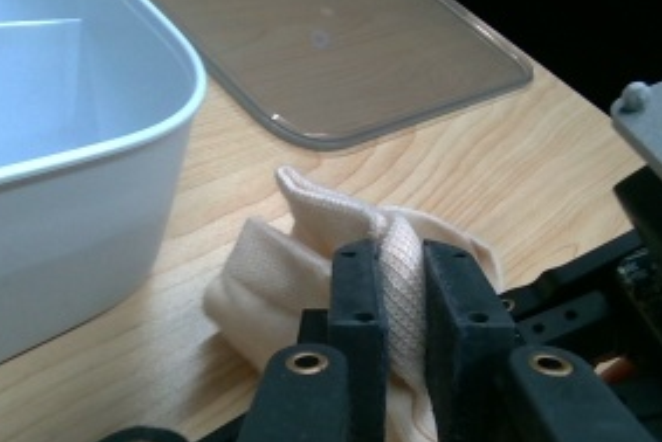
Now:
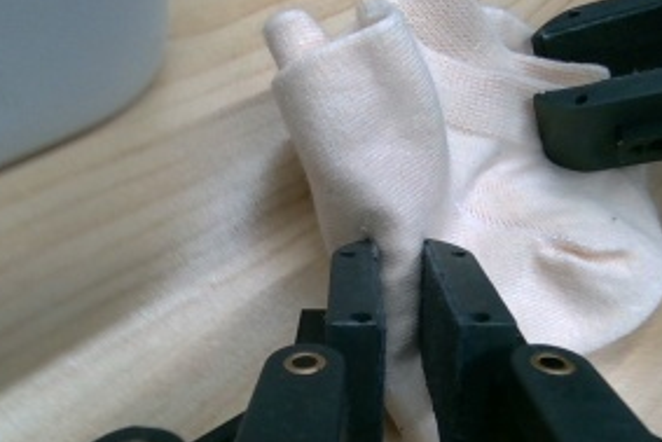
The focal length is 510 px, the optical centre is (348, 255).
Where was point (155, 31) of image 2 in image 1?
[154, 249]
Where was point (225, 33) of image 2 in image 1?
[193, 237]
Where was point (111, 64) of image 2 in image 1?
[125, 274]
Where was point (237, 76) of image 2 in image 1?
[202, 269]
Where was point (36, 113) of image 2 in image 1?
[71, 309]
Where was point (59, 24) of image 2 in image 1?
[106, 260]
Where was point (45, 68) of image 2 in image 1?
[87, 284]
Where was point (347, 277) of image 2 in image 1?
on the gripper
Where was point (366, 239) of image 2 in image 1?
on the gripper
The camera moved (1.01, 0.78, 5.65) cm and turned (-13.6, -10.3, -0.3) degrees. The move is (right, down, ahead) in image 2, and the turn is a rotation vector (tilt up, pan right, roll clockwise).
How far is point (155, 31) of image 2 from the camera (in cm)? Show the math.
Match in image 1: (154, 249)
Lens distortion: small
Without the rotation = (154, 249) rotated by (13.6, 10.3, 0.3) degrees = (250, 128)
Shift in y = 128 − 31 = 97 px
Pixels from centre = 128 − 255 = -127 px
Depth = (focal length × move down − pixels from centre × move ahead) ÷ shift = (510 × 0.78 − (-127) × 5.65) ÷ 97 = (397.8 − (-717.55)) ÷ 97 = 1115.35 ÷ 97 = 11.5 cm
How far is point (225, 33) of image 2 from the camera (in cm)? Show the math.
Match in image 1: (193, 237)
Lens distortion: small
Without the rotation = (193, 237) rotated by (13.6, 10.3, 0.3) degrees = (286, 115)
Shift in y = 115 − 33 = 82 px
Pixels from centre = 115 − 255 = -140 px
Depth = (focal length × move down − pixels from centre × move ahead) ÷ shift = (510 × 0.78 − (-140) × 5.65) ÷ 82 = (397.8 − (-791)) ÷ 82 = 1188.8 ÷ 82 = 14.5 cm
